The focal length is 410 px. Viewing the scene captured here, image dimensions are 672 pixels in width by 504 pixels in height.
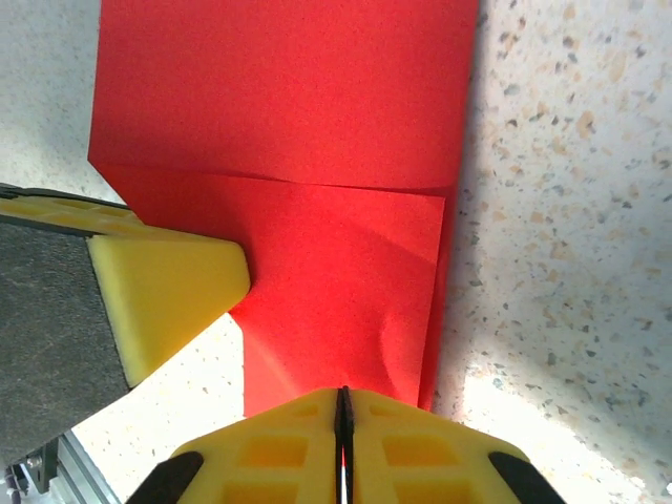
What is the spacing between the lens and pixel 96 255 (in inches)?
3.32

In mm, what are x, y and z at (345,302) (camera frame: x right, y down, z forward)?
(3, 14, 125)

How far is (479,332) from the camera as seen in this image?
4.44 inches

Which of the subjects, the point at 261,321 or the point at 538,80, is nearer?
the point at 538,80

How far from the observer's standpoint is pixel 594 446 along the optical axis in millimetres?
97

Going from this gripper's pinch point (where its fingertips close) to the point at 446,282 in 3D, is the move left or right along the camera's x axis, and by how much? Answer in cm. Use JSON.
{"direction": "right", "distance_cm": 3.0}

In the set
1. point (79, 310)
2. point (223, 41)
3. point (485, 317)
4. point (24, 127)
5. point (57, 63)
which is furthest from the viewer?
point (24, 127)

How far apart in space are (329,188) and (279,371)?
0.07 meters

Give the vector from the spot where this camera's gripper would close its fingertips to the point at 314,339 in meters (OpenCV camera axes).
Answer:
(-0.009, -0.008, 0.040)

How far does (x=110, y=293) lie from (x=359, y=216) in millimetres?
67

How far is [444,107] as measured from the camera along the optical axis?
0.357ft

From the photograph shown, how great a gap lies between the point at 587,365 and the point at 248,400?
0.417ft

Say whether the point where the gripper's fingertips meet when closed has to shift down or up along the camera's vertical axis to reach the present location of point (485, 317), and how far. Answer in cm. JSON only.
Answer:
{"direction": "up", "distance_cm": 1.8}

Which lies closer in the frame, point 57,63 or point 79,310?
point 79,310

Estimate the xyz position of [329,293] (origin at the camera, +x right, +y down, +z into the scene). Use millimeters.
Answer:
(-3, 11, 127)

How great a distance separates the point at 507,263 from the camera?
10.7 centimetres

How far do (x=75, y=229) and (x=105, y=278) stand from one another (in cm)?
1.3

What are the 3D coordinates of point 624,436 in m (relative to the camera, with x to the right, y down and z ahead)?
(0.066, 0.041, 0.093)

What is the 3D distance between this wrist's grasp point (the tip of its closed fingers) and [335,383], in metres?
0.04

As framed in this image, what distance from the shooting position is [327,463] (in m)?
0.06

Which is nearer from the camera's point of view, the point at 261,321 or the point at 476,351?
the point at 476,351

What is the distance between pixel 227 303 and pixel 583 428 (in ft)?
0.32

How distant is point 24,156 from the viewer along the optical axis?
0.35 m

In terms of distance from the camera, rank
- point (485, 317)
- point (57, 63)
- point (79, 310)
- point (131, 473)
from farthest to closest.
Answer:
1. point (57, 63)
2. point (131, 473)
3. point (485, 317)
4. point (79, 310)

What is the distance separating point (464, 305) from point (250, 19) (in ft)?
0.37

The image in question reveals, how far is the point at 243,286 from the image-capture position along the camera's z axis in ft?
0.40

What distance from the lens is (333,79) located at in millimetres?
120
